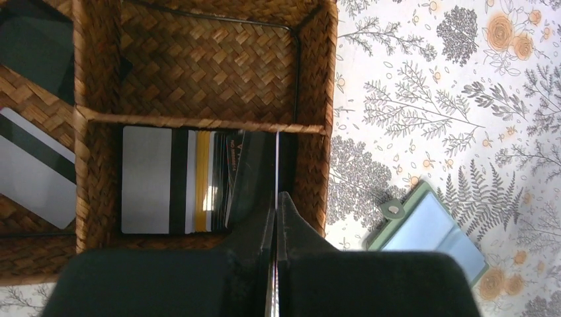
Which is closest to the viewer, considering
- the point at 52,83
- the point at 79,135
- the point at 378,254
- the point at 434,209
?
the point at 378,254

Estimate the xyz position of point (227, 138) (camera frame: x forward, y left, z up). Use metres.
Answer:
(0.232, 0.045, 0.019)

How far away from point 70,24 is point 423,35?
1.054ft

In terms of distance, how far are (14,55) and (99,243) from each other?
0.497 ft

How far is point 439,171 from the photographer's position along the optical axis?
0.323 meters

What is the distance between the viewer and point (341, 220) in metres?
0.294

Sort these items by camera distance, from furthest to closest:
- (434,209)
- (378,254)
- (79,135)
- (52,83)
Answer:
(434,209) > (52,83) > (79,135) > (378,254)

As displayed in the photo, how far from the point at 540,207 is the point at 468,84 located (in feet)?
0.684

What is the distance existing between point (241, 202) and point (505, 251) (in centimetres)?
35.9

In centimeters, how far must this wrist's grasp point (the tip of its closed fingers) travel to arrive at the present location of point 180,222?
11.7

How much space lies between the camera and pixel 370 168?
11.68 inches

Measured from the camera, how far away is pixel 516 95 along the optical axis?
1.123 ft

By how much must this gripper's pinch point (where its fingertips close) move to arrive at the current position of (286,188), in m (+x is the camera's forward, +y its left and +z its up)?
(0.112, -0.006, -0.006)

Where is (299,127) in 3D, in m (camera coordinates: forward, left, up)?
(0.190, -0.012, 0.023)

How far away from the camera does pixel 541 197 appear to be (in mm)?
375

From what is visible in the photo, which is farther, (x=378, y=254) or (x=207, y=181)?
(x=207, y=181)

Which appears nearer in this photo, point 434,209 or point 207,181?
point 207,181

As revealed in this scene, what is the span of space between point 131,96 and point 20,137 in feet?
0.274

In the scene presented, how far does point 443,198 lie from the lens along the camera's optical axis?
0.329 metres

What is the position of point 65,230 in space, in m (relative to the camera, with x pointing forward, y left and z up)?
(0.224, 0.172, -0.055)

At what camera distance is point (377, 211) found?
1.003 feet

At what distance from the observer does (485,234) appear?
1.161 ft

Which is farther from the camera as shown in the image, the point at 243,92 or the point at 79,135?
the point at 243,92

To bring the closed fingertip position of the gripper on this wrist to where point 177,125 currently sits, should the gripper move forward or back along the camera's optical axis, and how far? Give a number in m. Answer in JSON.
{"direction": "forward", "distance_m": 0.023}

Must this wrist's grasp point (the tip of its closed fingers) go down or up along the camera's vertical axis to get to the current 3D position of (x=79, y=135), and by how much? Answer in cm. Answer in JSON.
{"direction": "up", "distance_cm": 3.3}

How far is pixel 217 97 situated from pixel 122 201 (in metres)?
0.114

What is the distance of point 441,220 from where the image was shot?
1.048 feet
